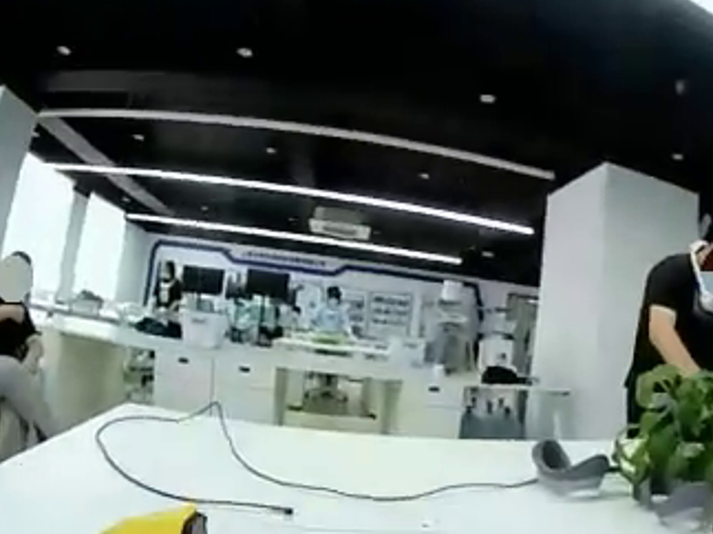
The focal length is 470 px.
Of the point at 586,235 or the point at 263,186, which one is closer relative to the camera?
the point at 586,235

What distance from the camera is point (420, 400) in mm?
2745

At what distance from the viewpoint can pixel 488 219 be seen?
15.914 feet

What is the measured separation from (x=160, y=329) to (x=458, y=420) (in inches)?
85.35

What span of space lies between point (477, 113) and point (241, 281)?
3.526 m

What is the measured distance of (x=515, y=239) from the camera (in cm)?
508.9

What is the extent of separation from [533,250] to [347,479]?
4741mm

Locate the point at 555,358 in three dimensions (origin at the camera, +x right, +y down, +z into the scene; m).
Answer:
(1.534, 0.719, 3.352)

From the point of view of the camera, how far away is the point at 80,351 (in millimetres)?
2662

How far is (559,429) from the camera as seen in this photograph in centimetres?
296.7

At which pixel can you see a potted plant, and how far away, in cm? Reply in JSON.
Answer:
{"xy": [703, 429], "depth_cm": 59.6}

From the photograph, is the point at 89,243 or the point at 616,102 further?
the point at 89,243

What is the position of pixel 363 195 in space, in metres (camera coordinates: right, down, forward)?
(0.059, -0.784, 5.116)

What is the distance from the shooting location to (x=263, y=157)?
14.667 ft

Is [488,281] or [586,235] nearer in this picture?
[586,235]

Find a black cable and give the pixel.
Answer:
(277, 482)

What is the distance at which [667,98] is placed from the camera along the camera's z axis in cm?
211.1

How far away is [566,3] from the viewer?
172.4 centimetres

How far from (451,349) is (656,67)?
2.436 meters

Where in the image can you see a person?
[703,318]
